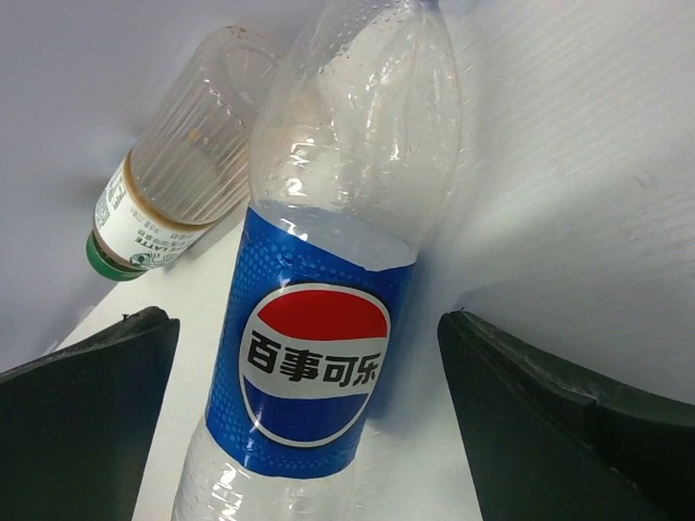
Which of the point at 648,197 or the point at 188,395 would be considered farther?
the point at 188,395

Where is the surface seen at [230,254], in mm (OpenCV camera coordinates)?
(-58, -3, 229)

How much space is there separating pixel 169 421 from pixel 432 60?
9.99 inches

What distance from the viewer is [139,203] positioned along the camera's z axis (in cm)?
19.5

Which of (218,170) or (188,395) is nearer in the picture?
(218,170)

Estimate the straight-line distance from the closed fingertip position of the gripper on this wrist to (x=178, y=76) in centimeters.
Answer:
9.9

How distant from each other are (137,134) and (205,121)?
4.5cm

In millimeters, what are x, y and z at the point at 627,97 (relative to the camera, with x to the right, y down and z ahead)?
(65, -38, 114)

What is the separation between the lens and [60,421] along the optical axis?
0.080m

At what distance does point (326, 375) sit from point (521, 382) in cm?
5.3

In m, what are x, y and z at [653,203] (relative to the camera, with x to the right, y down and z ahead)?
(0.070, -0.013, 0.111)

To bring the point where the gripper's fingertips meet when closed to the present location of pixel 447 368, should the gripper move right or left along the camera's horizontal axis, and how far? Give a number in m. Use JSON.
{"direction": "right", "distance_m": 0.043}

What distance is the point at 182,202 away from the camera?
20.0 cm

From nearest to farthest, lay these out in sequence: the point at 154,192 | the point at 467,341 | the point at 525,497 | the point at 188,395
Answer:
the point at 525,497
the point at 467,341
the point at 154,192
the point at 188,395

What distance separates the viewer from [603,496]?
71 millimetres

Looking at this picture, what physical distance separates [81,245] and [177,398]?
0.117 meters

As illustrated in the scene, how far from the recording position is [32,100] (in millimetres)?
166

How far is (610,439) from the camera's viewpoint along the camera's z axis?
0.226ft

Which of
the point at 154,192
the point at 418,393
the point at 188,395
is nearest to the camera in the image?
the point at 418,393

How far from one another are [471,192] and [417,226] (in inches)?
0.73

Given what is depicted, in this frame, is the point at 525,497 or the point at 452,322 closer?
the point at 525,497

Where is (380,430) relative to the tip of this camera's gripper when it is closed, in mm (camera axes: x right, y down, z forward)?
(24, 43, 21)

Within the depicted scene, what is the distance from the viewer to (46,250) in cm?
28.3

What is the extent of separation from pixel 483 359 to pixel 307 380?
0.046 metres

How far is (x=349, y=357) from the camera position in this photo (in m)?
0.130

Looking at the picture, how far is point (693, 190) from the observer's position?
106mm

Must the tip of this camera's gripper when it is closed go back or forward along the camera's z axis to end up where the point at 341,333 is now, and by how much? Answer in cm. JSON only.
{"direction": "back", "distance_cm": 2.1}
